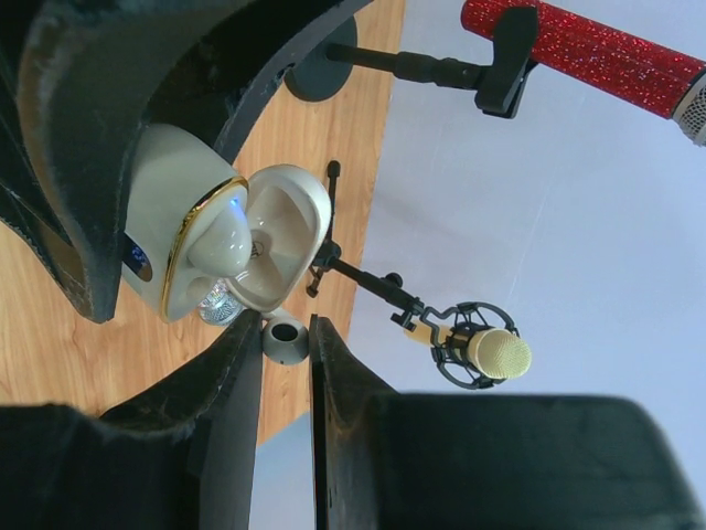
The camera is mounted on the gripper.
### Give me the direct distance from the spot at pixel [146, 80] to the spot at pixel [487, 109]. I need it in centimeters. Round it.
roughly 39 centimeters

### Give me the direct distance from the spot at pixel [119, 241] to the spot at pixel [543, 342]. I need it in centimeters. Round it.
roughly 62 centimeters

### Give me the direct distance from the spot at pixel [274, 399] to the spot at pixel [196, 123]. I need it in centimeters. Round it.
roughly 69 centimeters

